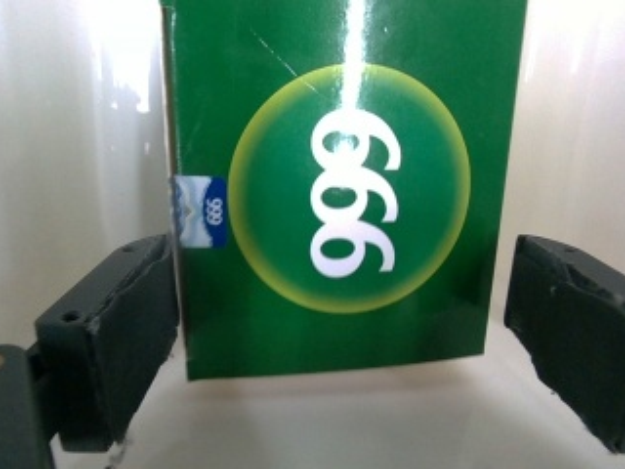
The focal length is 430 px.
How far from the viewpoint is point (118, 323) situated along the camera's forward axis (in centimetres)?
7.1

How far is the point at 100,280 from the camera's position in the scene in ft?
0.249

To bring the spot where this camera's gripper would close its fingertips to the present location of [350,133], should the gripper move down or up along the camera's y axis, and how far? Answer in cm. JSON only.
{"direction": "up", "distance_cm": 2.8}

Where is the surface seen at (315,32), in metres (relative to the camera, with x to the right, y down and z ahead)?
(0.001, -0.040, 0.085)

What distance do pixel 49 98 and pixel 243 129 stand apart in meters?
0.104

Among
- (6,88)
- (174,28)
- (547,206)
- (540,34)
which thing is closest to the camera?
(174,28)

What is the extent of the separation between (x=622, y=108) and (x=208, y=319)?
0.643 feet

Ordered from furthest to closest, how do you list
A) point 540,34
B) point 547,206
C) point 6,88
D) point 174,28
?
point 547,206 > point 540,34 > point 6,88 > point 174,28

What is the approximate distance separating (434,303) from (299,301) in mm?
35

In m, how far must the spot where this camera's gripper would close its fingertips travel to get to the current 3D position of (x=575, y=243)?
0.143

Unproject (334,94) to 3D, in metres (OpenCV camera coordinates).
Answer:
(0.005, -0.029, 0.088)

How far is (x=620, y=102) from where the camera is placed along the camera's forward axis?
0.604 feet

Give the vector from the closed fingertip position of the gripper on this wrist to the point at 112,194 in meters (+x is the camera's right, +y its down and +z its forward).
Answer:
(-0.084, -0.022, 0.048)

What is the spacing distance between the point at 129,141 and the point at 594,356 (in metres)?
0.154

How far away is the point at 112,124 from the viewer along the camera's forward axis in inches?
6.07

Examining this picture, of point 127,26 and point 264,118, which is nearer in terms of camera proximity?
point 264,118

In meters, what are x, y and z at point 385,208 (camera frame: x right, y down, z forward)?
(0.016, -0.006, 0.096)

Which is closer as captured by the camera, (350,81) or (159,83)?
(350,81)

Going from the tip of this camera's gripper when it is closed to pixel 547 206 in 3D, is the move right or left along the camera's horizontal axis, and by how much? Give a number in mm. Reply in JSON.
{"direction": "right", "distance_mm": 98}

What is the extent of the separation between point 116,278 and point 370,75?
0.210 feet

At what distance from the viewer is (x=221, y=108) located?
86 millimetres

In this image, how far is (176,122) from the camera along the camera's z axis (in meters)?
0.086

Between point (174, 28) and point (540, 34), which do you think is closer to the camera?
point (174, 28)

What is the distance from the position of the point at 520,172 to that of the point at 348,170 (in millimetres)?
124

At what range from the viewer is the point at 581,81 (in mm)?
179

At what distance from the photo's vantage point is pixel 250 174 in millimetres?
91

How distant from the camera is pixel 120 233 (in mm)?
164
